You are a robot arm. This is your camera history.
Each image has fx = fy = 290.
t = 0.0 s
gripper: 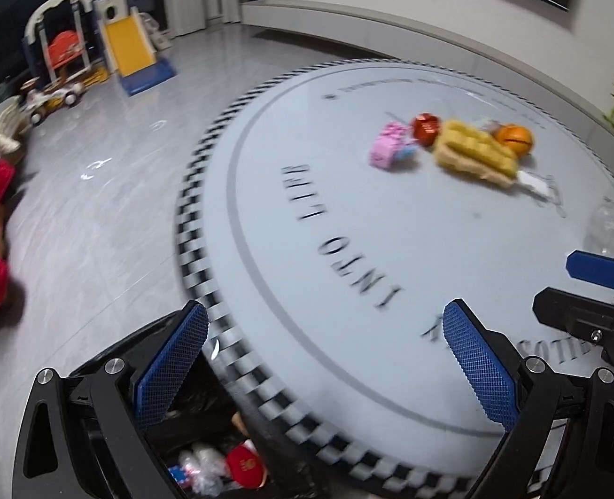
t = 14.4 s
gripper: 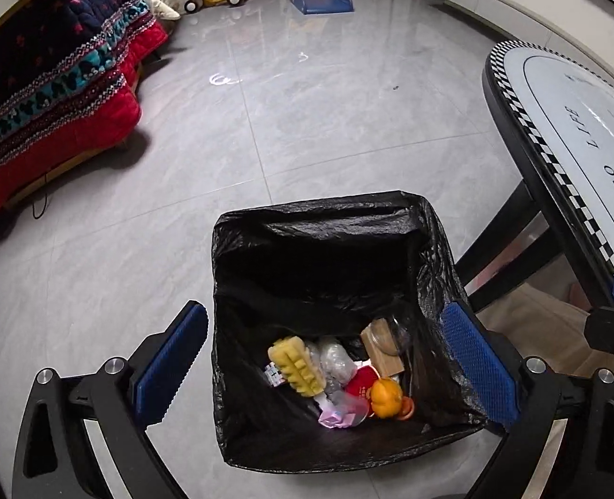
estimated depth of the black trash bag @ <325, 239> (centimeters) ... 40.0
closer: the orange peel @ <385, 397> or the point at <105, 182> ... orange peel @ <385, 397>
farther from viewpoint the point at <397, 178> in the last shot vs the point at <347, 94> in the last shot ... point at <347, 94> in the last shot
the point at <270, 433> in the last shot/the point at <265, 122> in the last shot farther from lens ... point at <265, 122> in the last shot
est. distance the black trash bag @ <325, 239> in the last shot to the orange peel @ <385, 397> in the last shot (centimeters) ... 24.6
